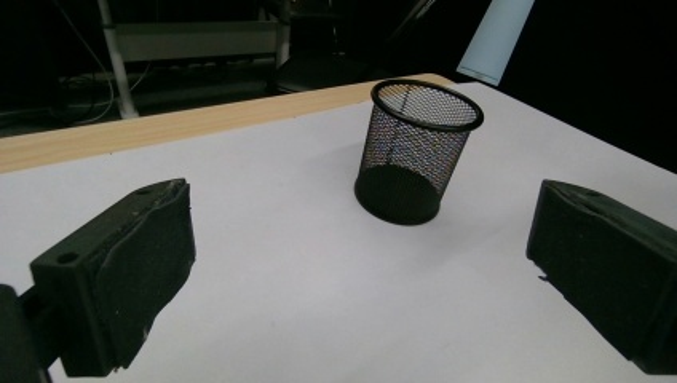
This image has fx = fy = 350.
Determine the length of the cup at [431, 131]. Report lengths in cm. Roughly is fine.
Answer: Around 13 cm
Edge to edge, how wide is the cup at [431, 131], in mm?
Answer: Around 75 mm
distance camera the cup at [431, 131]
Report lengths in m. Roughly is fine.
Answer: Around 0.25 m
